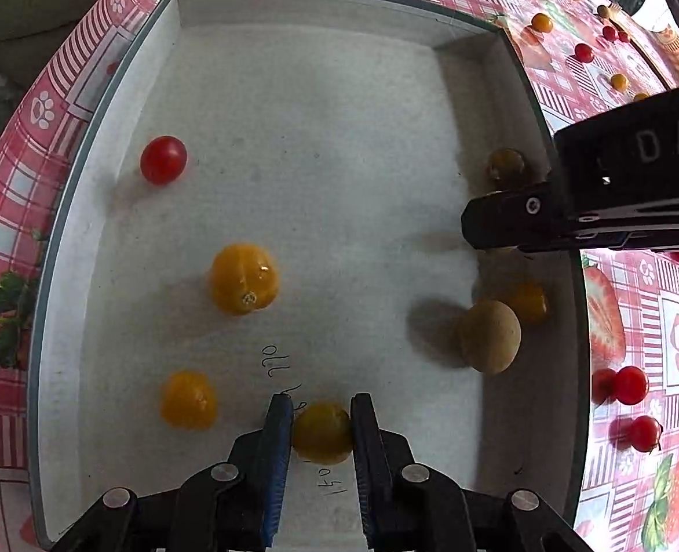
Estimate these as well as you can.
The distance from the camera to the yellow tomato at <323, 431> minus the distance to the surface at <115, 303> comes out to -2.5 cm.
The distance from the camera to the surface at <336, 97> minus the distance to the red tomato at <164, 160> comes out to 4.2 cm.
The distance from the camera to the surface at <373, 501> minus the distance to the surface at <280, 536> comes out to -4.6 cm.
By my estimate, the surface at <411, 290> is 14.6 cm from the camera.
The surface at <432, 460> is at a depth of 12.7 cm.
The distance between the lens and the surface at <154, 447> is 11.3 cm.
